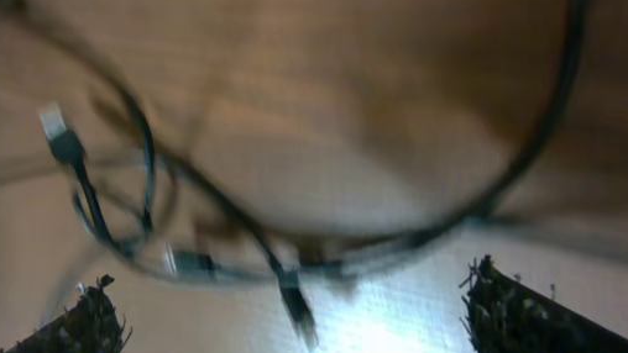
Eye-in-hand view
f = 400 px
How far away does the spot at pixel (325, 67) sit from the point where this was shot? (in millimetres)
The distance between the lens and the spot at pixel (325, 67) is 172 mm.
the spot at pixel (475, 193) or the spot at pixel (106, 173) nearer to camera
For the spot at pixel (475, 193) versus the spot at pixel (106, 173), closer to the camera is the spot at pixel (475, 193).
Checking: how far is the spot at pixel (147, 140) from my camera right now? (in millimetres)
From where the picture was taken, the spot at pixel (147, 140) is about 214 mm away.
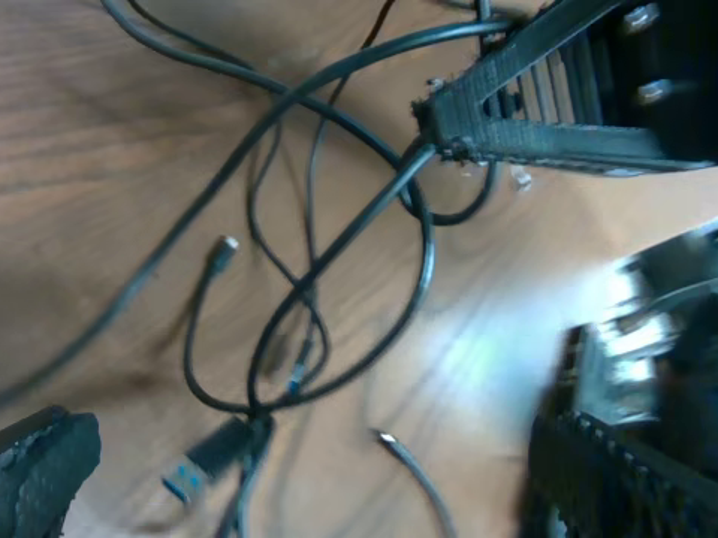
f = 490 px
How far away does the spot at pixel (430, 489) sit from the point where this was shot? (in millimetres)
The distance between the lens and the spot at pixel (430, 489) is 345 mm.
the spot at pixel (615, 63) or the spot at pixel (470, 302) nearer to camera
For the spot at pixel (615, 63) versus the spot at pixel (470, 302), closer to the camera is the spot at pixel (615, 63).
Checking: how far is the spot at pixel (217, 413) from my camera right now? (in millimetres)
From where the picture was taken, the spot at pixel (217, 413) is about 261 mm away.
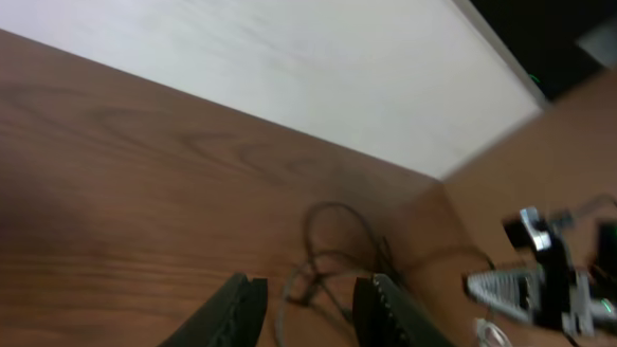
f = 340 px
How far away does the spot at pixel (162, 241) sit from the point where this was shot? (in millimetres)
The distance between the lens and the spot at pixel (162, 241) is 377 mm.
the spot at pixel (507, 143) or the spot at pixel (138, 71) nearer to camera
For the spot at pixel (507, 143) versus the spot at pixel (138, 71), closer to the camera is the spot at pixel (138, 71).
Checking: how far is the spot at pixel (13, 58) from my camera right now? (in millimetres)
From where the picture was taken, the spot at pixel (13, 58) is about 387 mm away.
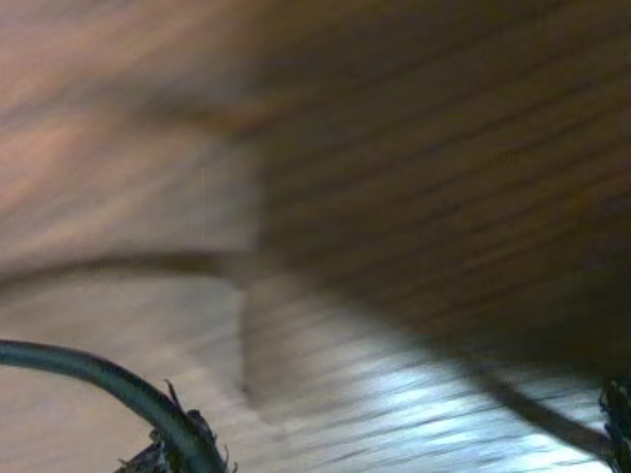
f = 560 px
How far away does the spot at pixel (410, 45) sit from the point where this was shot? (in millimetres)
The distance between the lens and the spot at pixel (410, 45) is 88 mm.
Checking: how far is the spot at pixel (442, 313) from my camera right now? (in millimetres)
From where the picture was taken, the spot at pixel (442, 313) is about 96 mm away.
